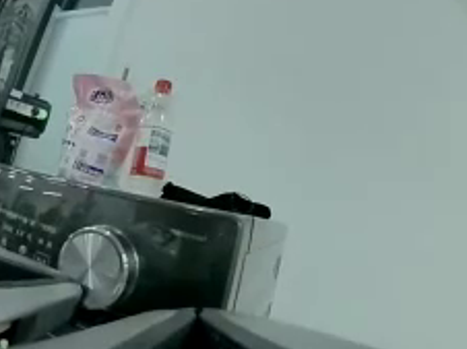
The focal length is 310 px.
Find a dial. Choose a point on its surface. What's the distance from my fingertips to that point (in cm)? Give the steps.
Where the fingertips would meet: pixel (184, 311), depth ≈ 10.7 cm
Dial: pixel (94, 257), depth ≈ 23.1 cm
Forward = object depth - fingertip depth = 23.1 - 10.7 = 12.4 cm
Right of the fingertips ≈ -7.9 cm
Down from the fingertips ≈ 1.9 cm
Straight-line distance = √(forward² + right² + down²) = √(12.4² + (-7.9)² + 1.9²) = 14.8 cm
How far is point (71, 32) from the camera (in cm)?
198.0
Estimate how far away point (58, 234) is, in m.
0.262
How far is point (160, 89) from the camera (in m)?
0.602
